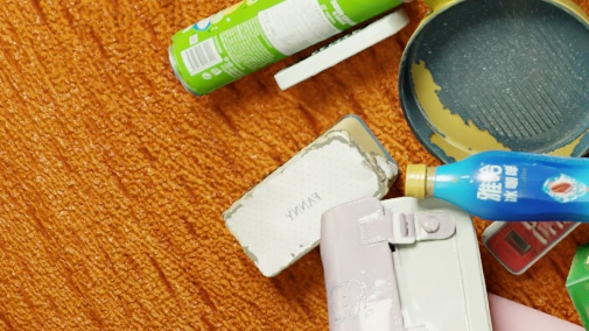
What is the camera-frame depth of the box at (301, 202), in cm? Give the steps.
Edges: (242, 249), (381, 145)
Actual span across the line of sight ≈ 17.2 cm
Span in the image = √((381 − 242)² + (249 − 145)²) = 174 px
Focal length ≈ 1070 px
Depth = focal length × actual span ÷ span in the image = 1070 × 17.2 ÷ 174 = 105.8 cm
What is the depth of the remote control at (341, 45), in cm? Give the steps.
Edges: (277, 83), (407, 16)
Actual span across the line of sight ≈ 14.0 cm
Span in the image = √((407 − 277)² + (83 − 16)²) = 146 px
Depth = focal length × actual span ÷ span in the image = 1070 × 14.0 ÷ 146 = 102.6 cm
